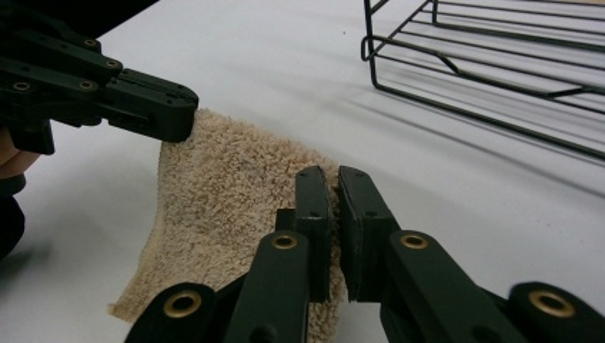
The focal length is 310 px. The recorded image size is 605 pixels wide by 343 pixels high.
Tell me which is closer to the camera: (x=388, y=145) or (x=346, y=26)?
(x=388, y=145)

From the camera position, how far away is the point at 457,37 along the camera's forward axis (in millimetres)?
287

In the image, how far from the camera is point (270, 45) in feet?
1.180

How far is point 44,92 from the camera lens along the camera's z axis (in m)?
0.136

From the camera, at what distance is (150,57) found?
0.412 meters

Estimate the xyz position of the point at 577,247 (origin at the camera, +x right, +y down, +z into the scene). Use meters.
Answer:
(0.142, 0.040, 0.158)

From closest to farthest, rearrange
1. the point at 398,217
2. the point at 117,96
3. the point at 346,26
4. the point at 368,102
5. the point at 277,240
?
the point at 277,240
the point at 117,96
the point at 398,217
the point at 368,102
the point at 346,26

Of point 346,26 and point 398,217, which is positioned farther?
point 346,26

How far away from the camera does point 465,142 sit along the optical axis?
0.214 m

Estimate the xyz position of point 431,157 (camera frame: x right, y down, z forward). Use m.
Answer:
(0.089, -0.009, 0.213)

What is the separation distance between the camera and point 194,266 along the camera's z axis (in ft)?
0.527

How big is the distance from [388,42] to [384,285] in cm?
21.9

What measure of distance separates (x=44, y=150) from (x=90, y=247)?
10.3cm

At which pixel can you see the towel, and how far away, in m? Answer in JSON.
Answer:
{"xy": [227, 199], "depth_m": 0.149}

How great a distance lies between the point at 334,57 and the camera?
313 mm

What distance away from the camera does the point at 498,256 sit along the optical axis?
0.164m

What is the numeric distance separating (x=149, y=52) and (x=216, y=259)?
38.0 centimetres

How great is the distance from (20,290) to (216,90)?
0.230 meters
